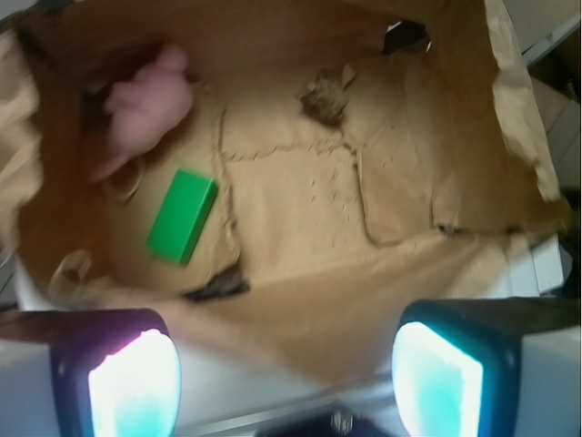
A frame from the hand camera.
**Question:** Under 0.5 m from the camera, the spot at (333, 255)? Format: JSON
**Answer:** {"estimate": true}

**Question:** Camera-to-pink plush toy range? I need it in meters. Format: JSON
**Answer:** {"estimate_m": 0.204}

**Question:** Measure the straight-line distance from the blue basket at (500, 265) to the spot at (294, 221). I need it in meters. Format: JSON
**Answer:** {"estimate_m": null}

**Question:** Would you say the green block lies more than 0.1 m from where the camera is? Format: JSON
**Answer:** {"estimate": true}

